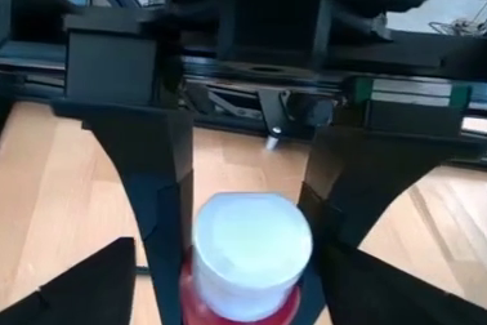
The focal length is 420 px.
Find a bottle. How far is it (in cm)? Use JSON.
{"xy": [251, 252], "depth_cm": 8.7}
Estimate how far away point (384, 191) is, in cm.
9.8
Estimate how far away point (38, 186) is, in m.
0.38
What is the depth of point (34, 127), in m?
0.44
